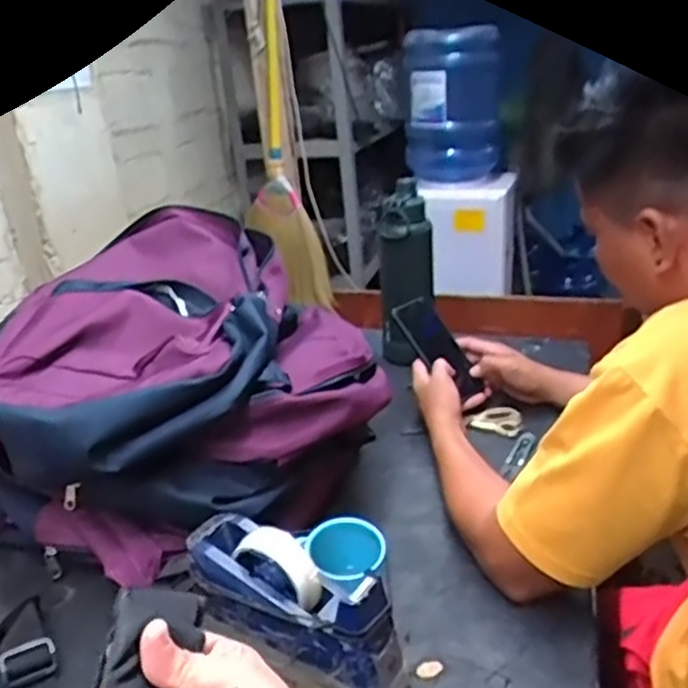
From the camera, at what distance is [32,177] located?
1467mm

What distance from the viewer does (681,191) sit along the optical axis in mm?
584

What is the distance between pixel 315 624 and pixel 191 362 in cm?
26.6

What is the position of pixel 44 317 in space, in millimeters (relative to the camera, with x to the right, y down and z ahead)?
(-336, -29, 784)

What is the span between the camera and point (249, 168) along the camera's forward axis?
2306mm

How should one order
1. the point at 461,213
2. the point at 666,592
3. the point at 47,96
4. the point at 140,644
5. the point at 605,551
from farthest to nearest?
the point at 461,213
the point at 47,96
the point at 666,592
the point at 605,551
the point at 140,644

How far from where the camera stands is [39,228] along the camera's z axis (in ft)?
4.95

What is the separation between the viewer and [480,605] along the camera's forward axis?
68.3cm

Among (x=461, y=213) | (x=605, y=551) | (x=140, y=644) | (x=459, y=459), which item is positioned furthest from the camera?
(x=461, y=213)

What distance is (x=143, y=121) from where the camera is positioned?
6.164 ft

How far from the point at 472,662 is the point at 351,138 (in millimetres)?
1816

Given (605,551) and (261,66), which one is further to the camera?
(261,66)

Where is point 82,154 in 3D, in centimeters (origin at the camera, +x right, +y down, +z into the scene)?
(-59.6, -43.2, 159.3)

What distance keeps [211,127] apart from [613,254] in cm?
189.0

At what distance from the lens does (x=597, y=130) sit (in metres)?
0.62

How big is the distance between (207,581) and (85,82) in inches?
52.48

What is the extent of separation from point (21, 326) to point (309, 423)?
34.3cm

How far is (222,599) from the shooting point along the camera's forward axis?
0.62 metres

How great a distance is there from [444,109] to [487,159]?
0.569 ft

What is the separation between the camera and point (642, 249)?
61.8 centimetres

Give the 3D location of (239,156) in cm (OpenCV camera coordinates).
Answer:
(-34.4, -62.0, 230.8)

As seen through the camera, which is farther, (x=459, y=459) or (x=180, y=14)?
(x=180, y=14)

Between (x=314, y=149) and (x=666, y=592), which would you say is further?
(x=314, y=149)
